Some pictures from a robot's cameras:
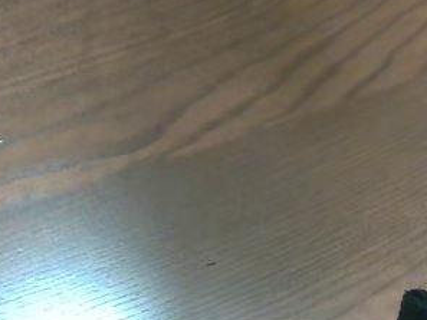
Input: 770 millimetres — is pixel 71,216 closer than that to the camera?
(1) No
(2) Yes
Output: 2
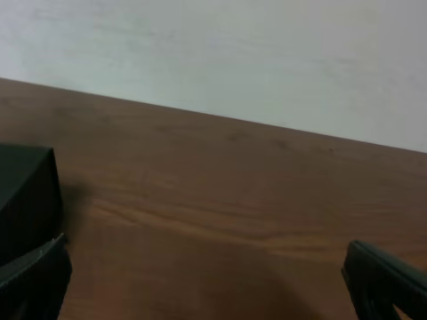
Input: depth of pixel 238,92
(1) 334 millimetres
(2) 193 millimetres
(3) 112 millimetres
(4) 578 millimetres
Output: 4
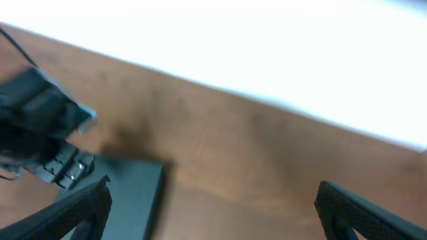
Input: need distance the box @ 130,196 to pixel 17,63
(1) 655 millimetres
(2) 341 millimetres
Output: 1
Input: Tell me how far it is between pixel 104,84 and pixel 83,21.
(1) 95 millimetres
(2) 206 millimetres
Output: 2
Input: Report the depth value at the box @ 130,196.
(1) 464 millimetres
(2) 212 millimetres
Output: 1
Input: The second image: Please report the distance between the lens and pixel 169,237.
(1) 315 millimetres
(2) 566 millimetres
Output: 1
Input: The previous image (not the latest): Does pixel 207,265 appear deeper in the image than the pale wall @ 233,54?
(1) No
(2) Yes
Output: 1
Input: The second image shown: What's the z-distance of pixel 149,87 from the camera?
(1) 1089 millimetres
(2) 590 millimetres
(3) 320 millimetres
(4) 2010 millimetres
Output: 2
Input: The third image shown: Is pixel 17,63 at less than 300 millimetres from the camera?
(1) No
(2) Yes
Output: 1
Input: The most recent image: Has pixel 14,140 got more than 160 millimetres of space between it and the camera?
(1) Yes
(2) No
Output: 1
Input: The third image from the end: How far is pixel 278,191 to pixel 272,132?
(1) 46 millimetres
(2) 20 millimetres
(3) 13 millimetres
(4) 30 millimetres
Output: 1
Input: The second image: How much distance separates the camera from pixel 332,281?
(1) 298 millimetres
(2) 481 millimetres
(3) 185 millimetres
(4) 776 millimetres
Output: 1
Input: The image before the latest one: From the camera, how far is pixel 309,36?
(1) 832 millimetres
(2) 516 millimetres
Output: 2
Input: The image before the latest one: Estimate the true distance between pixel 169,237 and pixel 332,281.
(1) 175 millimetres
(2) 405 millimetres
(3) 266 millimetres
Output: 1
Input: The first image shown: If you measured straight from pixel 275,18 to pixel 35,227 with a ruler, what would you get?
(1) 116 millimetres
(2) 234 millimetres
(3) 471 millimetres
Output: 2
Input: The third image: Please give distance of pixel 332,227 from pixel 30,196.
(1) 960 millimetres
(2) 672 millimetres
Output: 2
